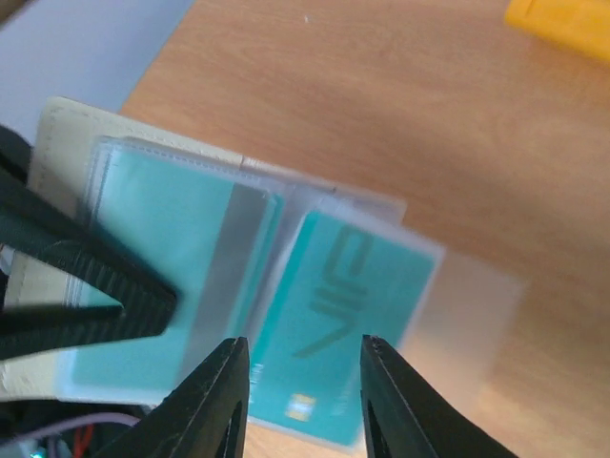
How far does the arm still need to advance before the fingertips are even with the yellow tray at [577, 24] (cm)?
20.1
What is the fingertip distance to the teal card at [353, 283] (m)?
0.049
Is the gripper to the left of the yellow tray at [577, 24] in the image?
yes
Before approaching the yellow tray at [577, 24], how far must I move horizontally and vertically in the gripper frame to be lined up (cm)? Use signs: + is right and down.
17.3, -8.5
